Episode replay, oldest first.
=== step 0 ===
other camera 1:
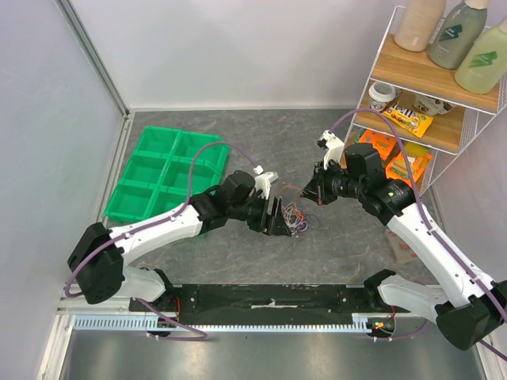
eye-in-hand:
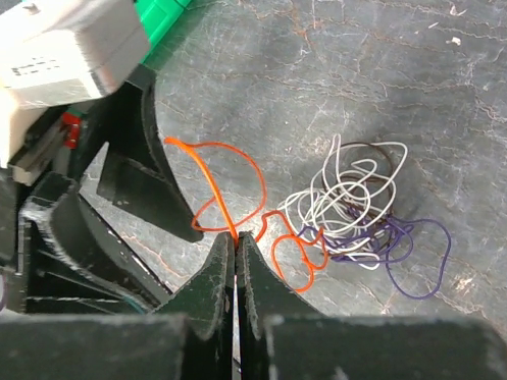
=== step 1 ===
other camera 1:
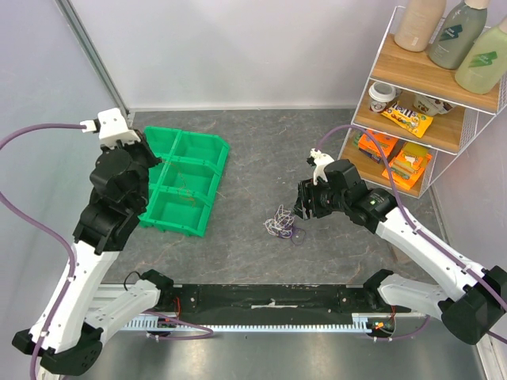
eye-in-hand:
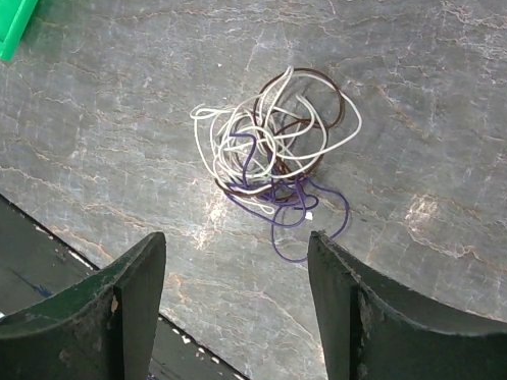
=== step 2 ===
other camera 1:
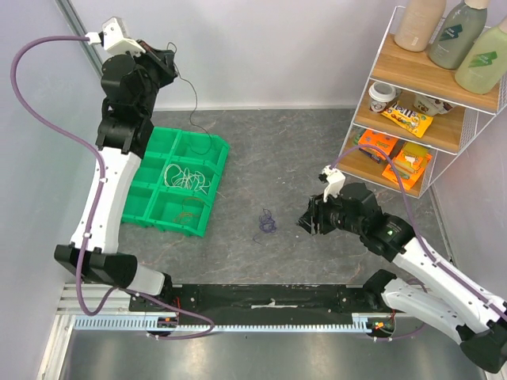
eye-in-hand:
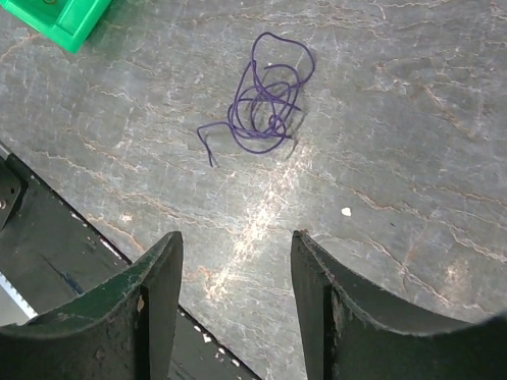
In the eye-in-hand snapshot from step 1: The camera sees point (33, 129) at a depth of 38 centimetres.
